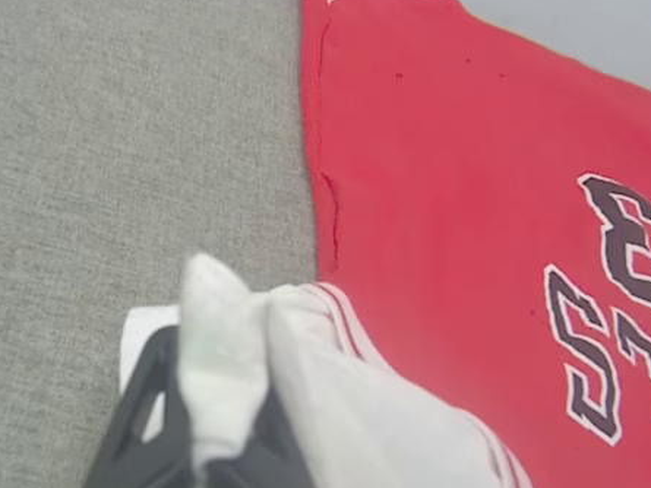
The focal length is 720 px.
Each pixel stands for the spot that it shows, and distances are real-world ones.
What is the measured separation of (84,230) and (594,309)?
0.626ft

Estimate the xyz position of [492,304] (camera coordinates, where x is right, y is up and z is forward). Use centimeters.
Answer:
(5.8, -2.2, 26.1)

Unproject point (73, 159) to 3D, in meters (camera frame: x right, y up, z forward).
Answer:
(-0.083, 0.028, 0.228)

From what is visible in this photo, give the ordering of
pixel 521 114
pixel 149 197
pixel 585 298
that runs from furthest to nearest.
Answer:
pixel 521 114 → pixel 585 298 → pixel 149 197

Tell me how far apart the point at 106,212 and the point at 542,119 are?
24.4 cm

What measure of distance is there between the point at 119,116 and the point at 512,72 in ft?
0.784

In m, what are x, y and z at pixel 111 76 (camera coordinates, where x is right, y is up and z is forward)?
(-0.080, 0.063, 0.265)

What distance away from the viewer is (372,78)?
34.0 cm

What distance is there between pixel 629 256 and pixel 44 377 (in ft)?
0.817

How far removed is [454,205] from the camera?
0.295 metres

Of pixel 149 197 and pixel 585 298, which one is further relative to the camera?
pixel 585 298

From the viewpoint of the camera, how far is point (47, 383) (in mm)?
176

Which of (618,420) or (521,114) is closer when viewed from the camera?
(618,420)

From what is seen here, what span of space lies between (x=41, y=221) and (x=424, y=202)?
0.147 metres

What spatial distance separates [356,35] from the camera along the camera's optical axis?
0.362m

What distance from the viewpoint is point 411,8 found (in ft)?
1.367

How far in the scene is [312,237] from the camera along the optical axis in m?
0.250

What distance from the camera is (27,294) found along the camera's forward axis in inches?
7.44

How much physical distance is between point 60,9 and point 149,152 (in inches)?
3.36

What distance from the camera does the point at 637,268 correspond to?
1.042ft

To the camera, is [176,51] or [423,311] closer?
[423,311]

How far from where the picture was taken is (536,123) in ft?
1.231

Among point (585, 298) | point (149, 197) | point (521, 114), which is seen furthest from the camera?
point (521, 114)
